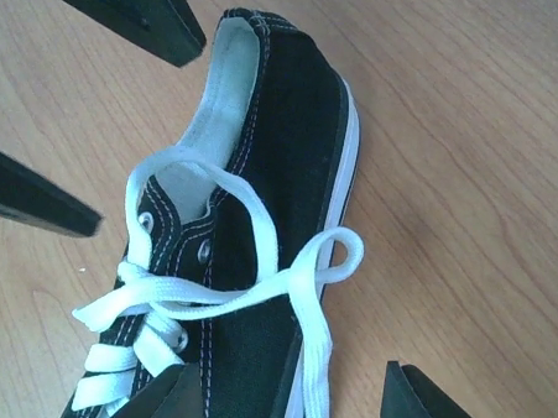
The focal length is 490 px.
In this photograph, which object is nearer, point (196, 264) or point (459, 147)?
point (196, 264)

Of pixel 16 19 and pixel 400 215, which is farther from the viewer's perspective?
pixel 16 19

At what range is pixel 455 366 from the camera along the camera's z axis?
0.179 metres

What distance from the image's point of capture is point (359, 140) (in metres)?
0.216

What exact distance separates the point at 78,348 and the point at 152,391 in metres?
0.177

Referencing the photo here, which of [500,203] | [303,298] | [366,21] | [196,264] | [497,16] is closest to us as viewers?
[303,298]

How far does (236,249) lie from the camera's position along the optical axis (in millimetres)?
182

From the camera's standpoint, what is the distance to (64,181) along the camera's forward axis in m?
0.269

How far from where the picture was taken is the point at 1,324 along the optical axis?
9.72 inches

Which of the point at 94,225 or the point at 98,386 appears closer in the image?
the point at 94,225

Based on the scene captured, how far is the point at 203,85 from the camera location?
26.5 cm

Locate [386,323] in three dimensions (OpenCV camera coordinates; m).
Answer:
(0.043, 0.046, 0.192)

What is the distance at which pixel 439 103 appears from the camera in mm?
220

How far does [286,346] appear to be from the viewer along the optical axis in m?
0.173

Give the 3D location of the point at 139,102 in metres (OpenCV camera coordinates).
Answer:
(-0.079, -0.060, 0.275)

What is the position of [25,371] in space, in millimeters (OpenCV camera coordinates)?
(-123, 79, 233)

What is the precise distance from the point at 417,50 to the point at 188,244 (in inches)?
5.76

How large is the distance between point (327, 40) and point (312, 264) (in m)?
0.145

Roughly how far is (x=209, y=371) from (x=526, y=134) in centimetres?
16.1

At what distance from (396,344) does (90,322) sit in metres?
0.113

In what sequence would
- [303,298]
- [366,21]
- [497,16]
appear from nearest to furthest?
[303,298] < [497,16] < [366,21]

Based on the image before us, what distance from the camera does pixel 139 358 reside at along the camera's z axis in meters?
0.163

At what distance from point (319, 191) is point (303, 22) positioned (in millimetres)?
117
